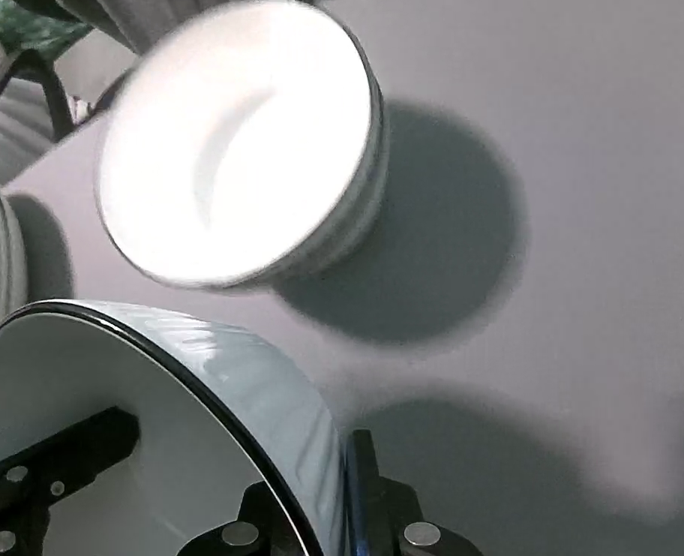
Input: Work out how far the point at <382, 19> is from the camera's viewpoint. I need it in cm. Just the number.
Output: 22
Input: How far does the point at <214, 318> lie from the point of view of this shot, in cm? Just the number.
Output: 23
Input: I need to know: is the point at <176, 44> nearer the camera than the point at <237, 102> is? (Y/N)
Output: Y
Input: Going by depth from the camera, is the point at <472, 376> the nearer one relative to the point at <110, 375>? (Y/N)
Output: N
